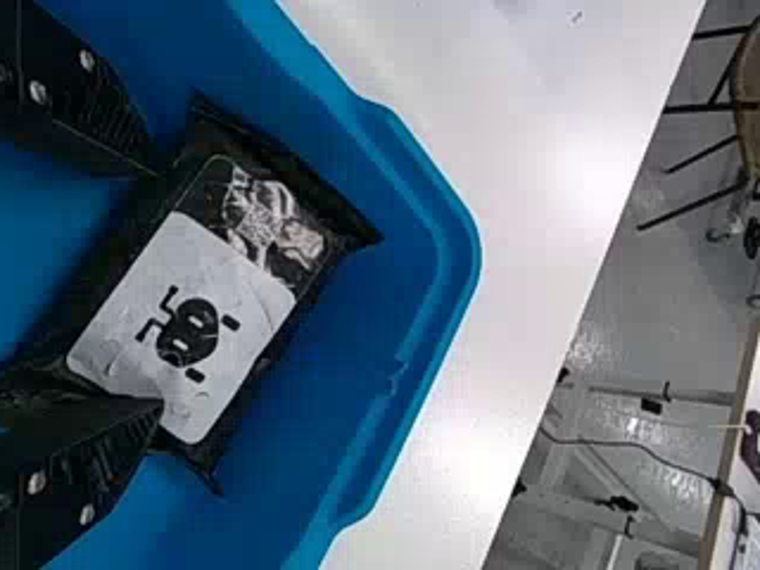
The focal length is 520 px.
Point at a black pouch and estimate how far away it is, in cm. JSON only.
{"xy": [169, 326], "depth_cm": 17.7}
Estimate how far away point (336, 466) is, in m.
0.18
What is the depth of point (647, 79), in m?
0.46
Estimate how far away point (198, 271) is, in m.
0.18
